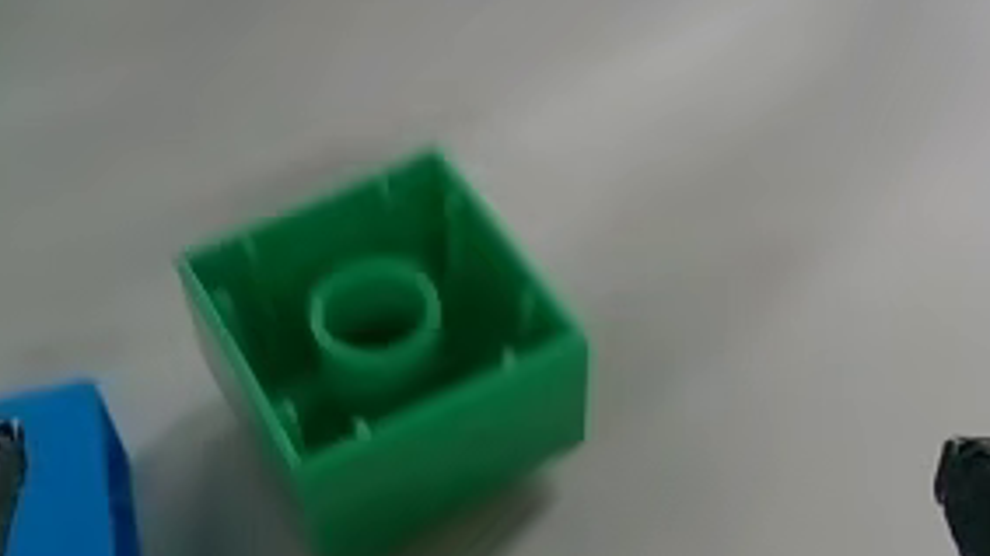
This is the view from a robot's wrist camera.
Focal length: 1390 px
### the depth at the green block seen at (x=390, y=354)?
151 mm

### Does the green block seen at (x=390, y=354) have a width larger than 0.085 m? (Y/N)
N

